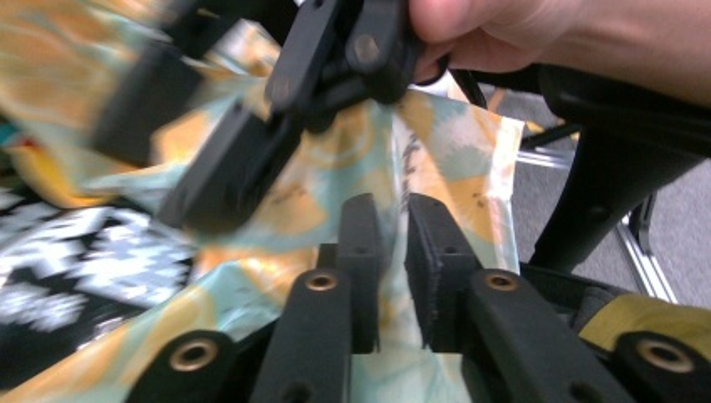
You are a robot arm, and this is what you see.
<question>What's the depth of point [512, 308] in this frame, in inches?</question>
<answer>roughly 2.4 inches</answer>
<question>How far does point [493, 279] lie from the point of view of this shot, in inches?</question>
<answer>roughly 2.8 inches</answer>
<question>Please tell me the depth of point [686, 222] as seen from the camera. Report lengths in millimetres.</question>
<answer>roughly 1189 millimetres</answer>
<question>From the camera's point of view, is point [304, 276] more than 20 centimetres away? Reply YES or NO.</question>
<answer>NO</answer>
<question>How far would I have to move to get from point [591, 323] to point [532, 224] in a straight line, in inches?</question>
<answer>roughly 36.2 inches</answer>
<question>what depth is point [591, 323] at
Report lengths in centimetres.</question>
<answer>roughly 27.2 centimetres</answer>
